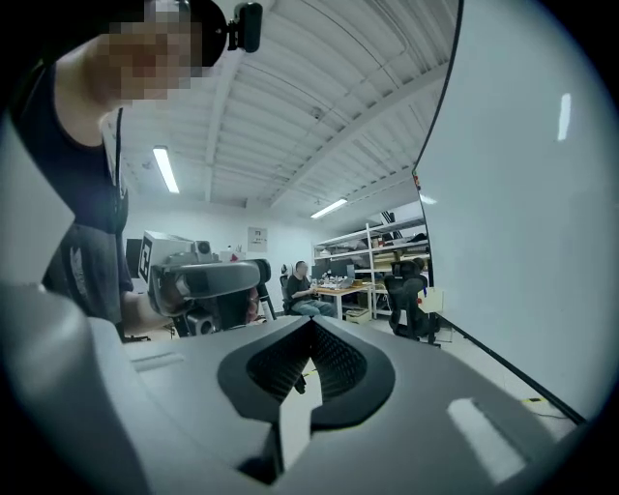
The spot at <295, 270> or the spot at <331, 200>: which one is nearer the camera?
the spot at <295, 270>
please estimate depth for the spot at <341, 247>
13.9 feet
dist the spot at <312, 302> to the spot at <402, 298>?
4.2 feet
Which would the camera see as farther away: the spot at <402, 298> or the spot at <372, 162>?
the spot at <372, 162>
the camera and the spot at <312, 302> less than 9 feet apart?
yes
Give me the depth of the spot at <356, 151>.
6.2 feet
